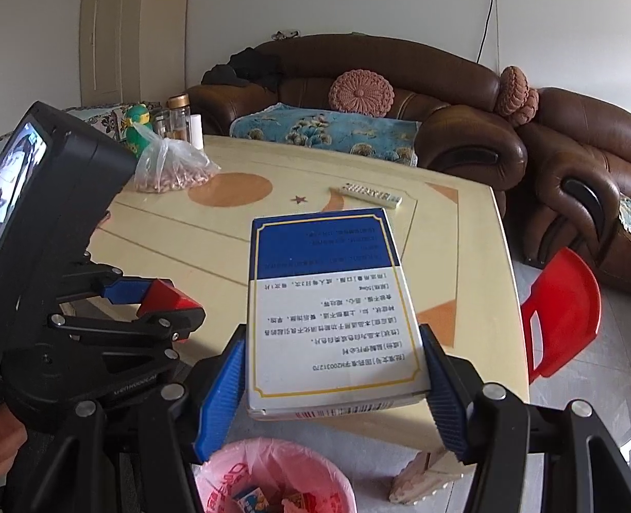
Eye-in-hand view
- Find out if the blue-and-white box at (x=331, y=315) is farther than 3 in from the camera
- yes
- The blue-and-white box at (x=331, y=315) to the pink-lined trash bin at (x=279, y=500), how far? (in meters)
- 0.667 m
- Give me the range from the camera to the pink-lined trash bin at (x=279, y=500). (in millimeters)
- 534 mm
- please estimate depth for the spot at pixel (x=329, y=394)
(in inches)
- 3.7 in
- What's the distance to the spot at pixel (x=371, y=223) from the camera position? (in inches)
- 5.4 in
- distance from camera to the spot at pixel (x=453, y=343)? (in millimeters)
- 381 mm
